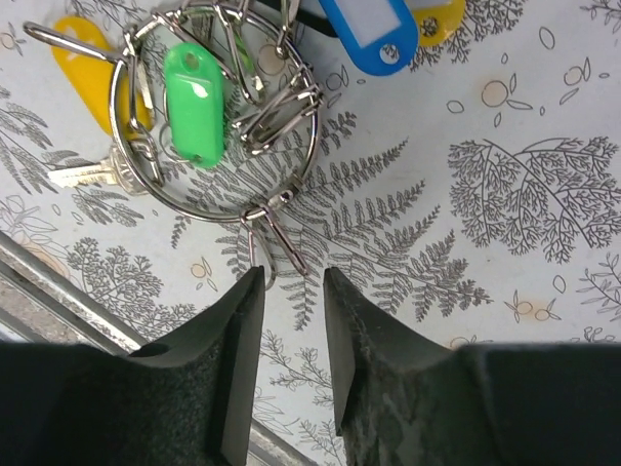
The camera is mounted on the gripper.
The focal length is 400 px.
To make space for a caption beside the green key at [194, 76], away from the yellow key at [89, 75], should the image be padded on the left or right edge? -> right
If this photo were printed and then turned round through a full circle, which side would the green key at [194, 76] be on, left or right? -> left
